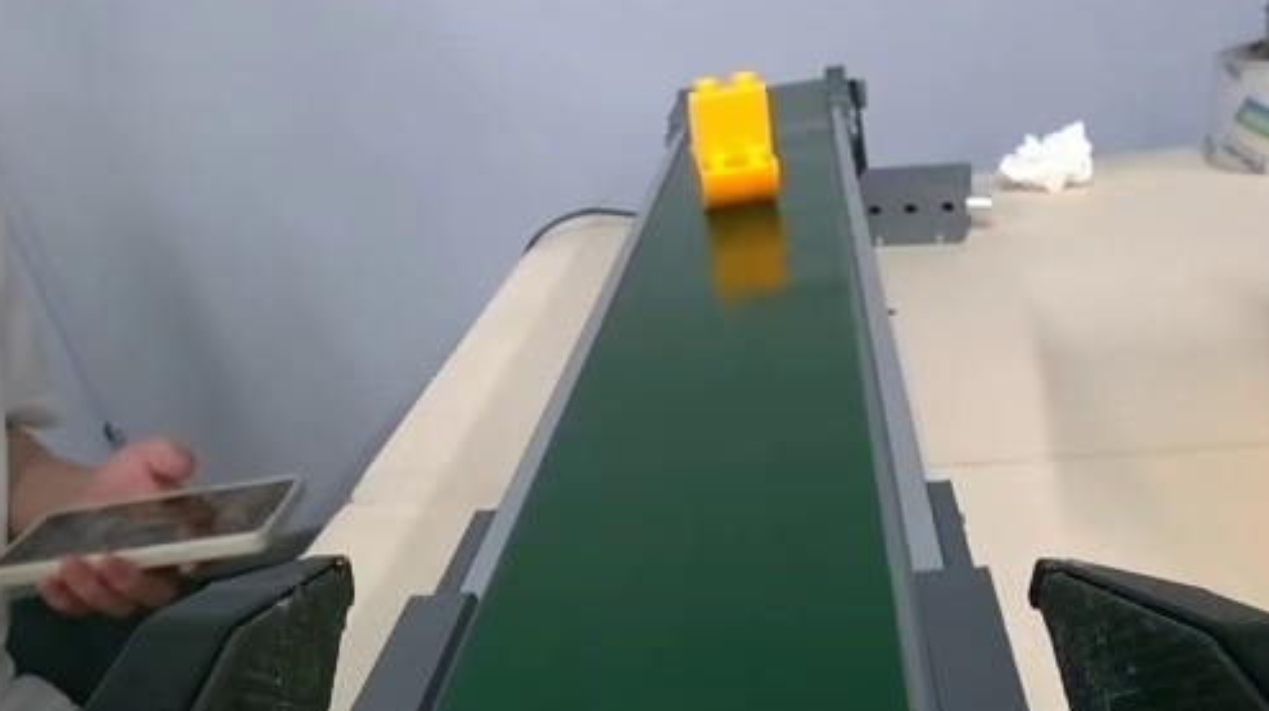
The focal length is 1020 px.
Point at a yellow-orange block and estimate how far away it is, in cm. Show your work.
Pixel: (730, 116)
Opposite edges: (723, 85), (743, 202)
Size in pixels = sqrt((743 - 723)^2 + (202 - 85)^2) = 119 px
Real size ≈ 5.0 cm
Depth = focal length * real size / size in pixels = 1020 * 5.0 / 119 = 42.9 cm
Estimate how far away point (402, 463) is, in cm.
48.6
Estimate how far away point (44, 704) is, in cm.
78.4
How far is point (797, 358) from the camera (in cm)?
27.3
